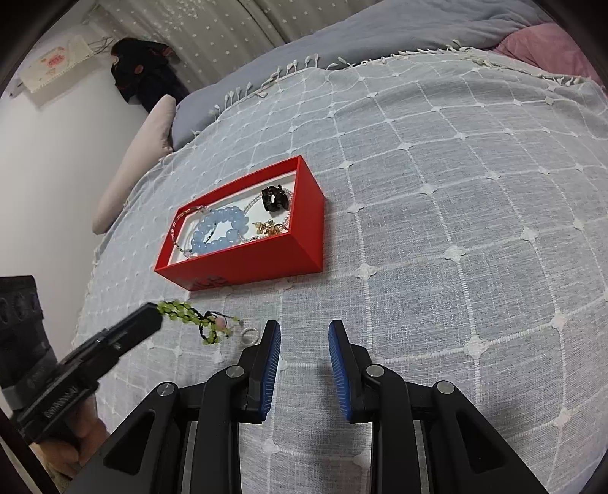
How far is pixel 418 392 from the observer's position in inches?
2.75

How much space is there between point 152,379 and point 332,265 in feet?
0.89

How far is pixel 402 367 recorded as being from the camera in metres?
0.13

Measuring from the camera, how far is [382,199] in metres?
0.20

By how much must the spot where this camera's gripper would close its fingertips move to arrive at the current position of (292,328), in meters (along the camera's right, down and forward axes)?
(-0.012, 0.012, 0.055)

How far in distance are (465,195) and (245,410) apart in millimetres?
217

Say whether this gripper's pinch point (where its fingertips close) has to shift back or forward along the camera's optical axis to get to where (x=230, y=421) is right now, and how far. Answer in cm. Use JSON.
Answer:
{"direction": "back", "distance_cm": 7.3}

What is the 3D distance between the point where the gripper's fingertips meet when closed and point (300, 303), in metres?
0.06

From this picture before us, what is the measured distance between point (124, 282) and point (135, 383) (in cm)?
26.1

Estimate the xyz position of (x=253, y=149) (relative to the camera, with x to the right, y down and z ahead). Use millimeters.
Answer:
(-92, -212, 372)

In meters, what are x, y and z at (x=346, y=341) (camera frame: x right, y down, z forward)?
(0.018, 0.032, 0.099)

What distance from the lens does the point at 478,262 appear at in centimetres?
13.7

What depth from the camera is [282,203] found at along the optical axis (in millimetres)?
199

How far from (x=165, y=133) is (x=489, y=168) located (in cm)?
98.1

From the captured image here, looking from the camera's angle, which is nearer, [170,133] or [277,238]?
[277,238]

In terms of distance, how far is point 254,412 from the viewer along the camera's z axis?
6.5 centimetres

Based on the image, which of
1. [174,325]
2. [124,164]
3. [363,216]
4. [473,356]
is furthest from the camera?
[124,164]

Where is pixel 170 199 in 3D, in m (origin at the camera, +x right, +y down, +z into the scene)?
(-0.311, -0.159, 0.462)

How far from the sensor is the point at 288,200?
19.6 centimetres

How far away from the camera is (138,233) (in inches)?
19.08

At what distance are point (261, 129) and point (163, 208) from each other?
282mm

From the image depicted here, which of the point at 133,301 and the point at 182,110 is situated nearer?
the point at 133,301

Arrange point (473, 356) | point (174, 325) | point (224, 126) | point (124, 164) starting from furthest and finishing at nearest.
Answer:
point (124, 164)
point (224, 126)
point (174, 325)
point (473, 356)

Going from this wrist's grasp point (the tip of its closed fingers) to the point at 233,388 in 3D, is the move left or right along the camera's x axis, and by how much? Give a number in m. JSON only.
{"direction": "left", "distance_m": 0.026}

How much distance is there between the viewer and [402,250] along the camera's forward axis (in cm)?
17.2

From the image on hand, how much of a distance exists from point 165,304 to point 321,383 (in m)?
0.12

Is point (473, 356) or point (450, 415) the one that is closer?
point (450, 415)
